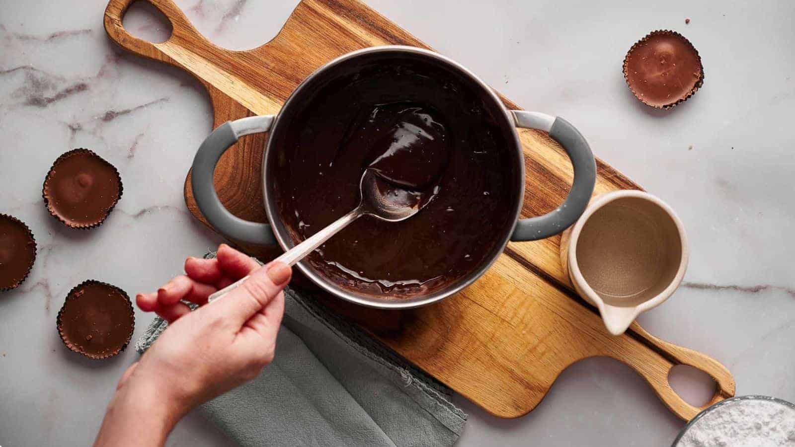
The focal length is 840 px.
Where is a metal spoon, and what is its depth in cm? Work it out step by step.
Location: (369, 203)
Endpoints: (207, 301), (435, 189)
Span in pixels = √((435 - 207)² + (301 - 189)²) = 254 px
Physical span ≈ 17.2 cm
Depth = focal length · physical span / span in pixels = 840 · 17.2 / 254 = 56.9 cm
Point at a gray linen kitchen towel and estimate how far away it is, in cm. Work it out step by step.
Location: (332, 390)
Endpoints: (138, 351), (463, 411)
Span in pixels = √((463 - 138)² + (411 - 351)²) = 330 px
Physical span ≈ 24.4 cm
Depth = focal length · physical span / span in pixels = 840 · 24.4 / 330 = 62.1 cm
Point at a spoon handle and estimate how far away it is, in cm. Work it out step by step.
Location: (300, 248)
Endpoints: (208, 301), (362, 213)
Span in pixels = √((362 - 208)² + (301 - 213)²) = 177 px
Physical span ≈ 11.1 cm
Depth = focal length · physical span / span in pixels = 840 · 11.1 / 177 = 52.7 cm
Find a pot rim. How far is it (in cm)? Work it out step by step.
Location: (437, 293)
Endpoints: (356, 303), (439, 55)
Span in pixels = √((439 - 356)² + (303 - 55)²) = 262 px
Physical span ≈ 17.0 cm
Depth = focal length · physical span / span in pixels = 840 · 17.0 / 262 = 54.5 cm
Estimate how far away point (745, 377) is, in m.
0.654
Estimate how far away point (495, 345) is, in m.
0.609
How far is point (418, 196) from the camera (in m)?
0.575
